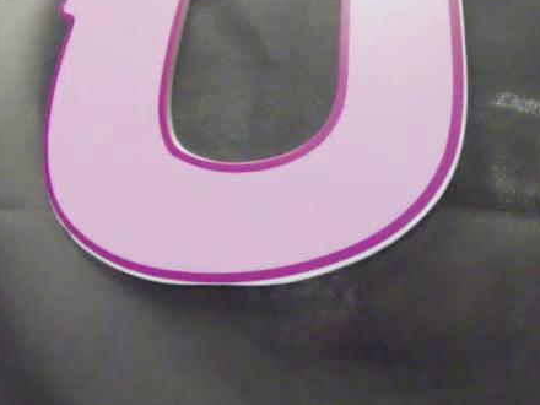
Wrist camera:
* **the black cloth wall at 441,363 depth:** 191 millimeters
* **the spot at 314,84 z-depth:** 210 millimeters
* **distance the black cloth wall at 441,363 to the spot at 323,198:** 124 millimeters
